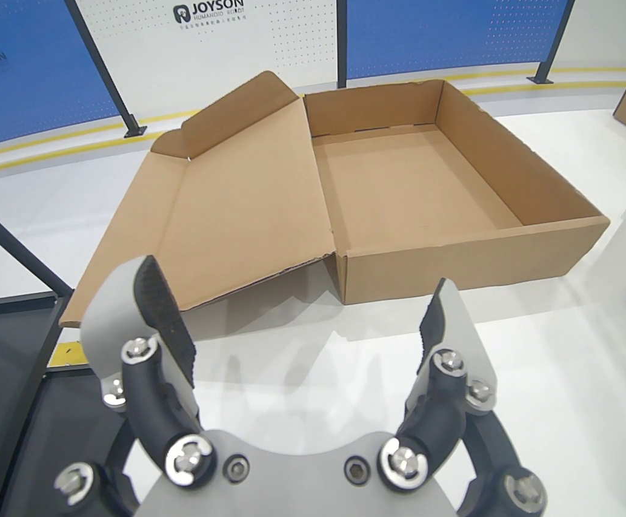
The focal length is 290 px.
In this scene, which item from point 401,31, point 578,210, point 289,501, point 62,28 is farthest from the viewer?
point 401,31

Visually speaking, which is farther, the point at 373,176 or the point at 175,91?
the point at 175,91

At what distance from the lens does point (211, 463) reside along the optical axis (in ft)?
0.186

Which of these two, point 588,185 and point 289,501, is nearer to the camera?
point 289,501

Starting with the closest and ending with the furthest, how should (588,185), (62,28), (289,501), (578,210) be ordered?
(289,501), (578,210), (588,185), (62,28)

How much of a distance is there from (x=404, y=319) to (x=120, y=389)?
222 mm

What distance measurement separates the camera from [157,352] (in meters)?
0.080

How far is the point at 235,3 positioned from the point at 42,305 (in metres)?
1.633

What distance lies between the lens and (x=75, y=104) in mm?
1432

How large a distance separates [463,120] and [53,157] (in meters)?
2.058

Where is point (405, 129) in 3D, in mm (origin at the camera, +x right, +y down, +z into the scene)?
(141, -198, 466)

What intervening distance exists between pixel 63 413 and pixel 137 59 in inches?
67.31

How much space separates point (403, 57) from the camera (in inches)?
67.69

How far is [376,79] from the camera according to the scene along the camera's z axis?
5.832ft

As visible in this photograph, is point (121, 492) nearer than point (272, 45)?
Yes

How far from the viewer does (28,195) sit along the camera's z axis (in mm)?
1232

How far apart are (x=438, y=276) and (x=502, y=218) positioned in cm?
14.8

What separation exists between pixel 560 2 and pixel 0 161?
3.408 metres

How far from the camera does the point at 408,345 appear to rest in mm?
239

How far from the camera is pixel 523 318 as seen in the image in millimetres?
253

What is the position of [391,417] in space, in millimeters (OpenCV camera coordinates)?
(55, 111, 204)

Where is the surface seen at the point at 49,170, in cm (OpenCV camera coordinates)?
(-144.2, -48.8, 138.7)

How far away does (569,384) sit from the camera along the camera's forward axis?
0.710 feet
